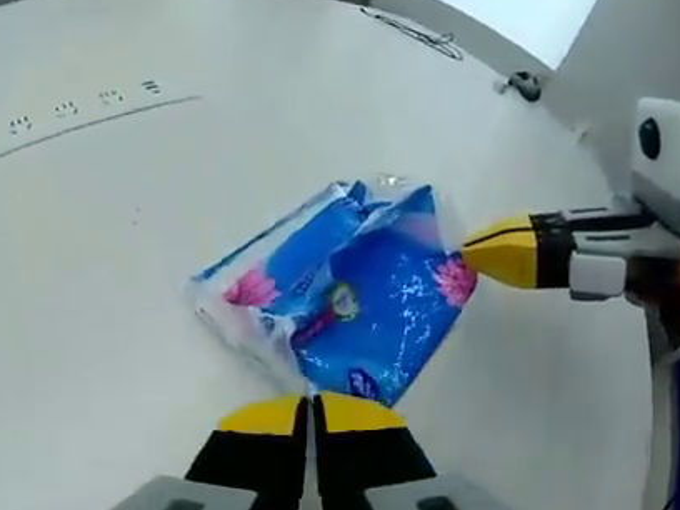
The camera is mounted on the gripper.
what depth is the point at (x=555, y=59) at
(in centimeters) Close to 154.4 cm.
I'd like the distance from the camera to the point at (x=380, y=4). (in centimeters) Close to 195.5 cm.
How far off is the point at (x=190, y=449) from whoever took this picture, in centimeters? I'd estimate 11.4 cm.
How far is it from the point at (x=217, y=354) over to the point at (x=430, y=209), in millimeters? Roughly 139 mm in a straight line.
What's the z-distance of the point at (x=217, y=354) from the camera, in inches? About 5.7 in.
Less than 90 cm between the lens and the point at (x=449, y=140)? yes
